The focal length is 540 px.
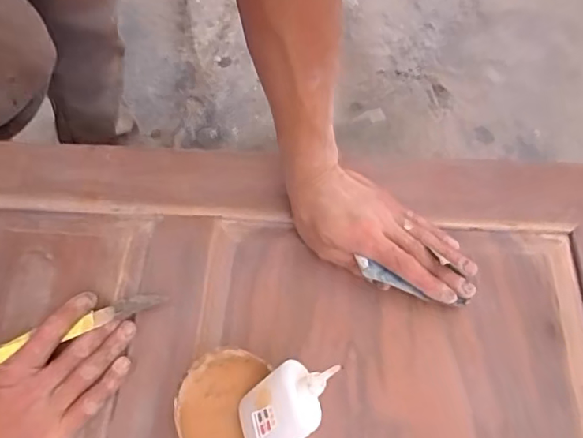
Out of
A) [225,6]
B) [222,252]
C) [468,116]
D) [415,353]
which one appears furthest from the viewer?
[225,6]

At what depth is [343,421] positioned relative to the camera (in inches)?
17.38

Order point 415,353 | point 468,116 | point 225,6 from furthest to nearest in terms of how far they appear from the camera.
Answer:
1. point 225,6
2. point 468,116
3. point 415,353

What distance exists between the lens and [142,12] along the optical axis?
1.300m

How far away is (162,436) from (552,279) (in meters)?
0.362

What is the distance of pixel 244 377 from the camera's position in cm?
44.8

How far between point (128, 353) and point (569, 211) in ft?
1.408

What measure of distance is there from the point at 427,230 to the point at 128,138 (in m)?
0.614

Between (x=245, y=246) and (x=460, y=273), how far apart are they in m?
0.196

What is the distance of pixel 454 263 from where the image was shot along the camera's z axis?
0.477 m

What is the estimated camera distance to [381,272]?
46.9 centimetres

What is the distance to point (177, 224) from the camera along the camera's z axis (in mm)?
530

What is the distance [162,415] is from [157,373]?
0.035m

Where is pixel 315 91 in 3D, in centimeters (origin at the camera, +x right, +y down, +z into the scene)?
(1.9, -10.5, 44.2)

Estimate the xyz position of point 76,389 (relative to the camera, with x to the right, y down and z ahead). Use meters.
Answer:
(-0.174, 0.138, 0.444)

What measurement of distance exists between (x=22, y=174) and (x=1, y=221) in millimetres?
57

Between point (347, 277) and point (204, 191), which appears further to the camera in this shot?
point (204, 191)

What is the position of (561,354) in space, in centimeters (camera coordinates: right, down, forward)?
(22.9, 11.5, 46.6)

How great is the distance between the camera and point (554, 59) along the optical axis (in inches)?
47.31

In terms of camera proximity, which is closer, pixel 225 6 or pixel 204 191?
pixel 204 191

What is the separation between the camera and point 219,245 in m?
0.517

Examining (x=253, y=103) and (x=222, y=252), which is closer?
(x=222, y=252)

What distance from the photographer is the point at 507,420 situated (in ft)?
1.434
